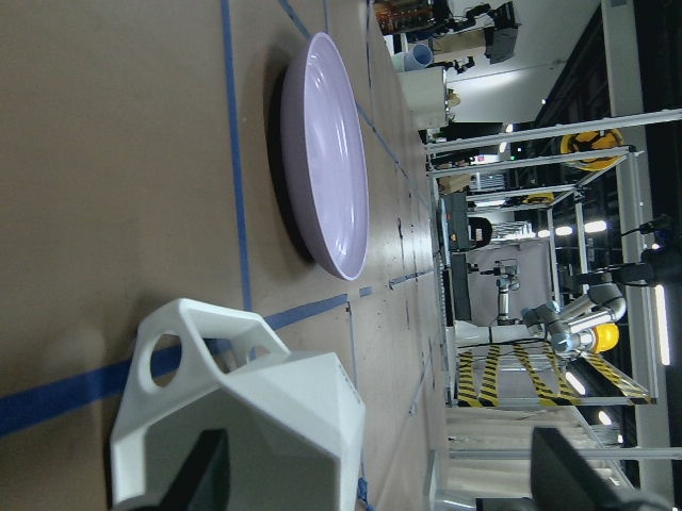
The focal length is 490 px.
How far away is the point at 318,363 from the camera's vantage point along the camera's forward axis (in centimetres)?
20.2

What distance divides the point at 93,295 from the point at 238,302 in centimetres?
10.5

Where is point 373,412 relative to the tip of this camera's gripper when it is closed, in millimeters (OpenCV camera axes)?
(20, 124, 408)

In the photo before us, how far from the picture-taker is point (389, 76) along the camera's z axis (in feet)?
3.24

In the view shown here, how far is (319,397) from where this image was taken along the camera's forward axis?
0.585 ft

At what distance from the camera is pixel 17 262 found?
0.442ft

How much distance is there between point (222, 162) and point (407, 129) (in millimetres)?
1091

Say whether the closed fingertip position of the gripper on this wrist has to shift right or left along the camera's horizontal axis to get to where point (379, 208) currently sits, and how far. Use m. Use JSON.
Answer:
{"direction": "right", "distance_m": 0.039}

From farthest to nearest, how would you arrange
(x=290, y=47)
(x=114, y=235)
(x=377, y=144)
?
1. (x=377, y=144)
2. (x=290, y=47)
3. (x=114, y=235)

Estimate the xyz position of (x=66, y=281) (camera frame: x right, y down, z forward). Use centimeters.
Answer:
(-8.6, 0.8, 15.1)

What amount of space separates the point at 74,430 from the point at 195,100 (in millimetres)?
155

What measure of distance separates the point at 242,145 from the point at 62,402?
17.6cm

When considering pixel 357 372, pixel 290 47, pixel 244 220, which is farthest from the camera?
pixel 357 372

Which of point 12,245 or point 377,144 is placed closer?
point 12,245

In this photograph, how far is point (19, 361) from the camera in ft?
0.43

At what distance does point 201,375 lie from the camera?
0.521 feet

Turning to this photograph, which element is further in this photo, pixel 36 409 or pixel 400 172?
pixel 400 172

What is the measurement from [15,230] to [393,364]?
0.65 m

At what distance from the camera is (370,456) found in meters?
0.53

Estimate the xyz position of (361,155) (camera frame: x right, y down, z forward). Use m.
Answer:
(0.016, -0.100, 0.498)

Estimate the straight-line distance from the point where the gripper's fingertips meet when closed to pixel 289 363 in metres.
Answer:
0.05

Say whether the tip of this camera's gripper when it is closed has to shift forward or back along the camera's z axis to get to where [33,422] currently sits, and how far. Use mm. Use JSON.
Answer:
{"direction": "back", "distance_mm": 26}

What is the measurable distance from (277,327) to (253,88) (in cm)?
15.0

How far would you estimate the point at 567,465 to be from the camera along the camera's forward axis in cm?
12.2

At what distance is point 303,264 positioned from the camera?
36.8 centimetres

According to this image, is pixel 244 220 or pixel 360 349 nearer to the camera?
pixel 244 220

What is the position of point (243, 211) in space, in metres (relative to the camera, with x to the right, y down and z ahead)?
(-0.057, -0.024, 0.277)
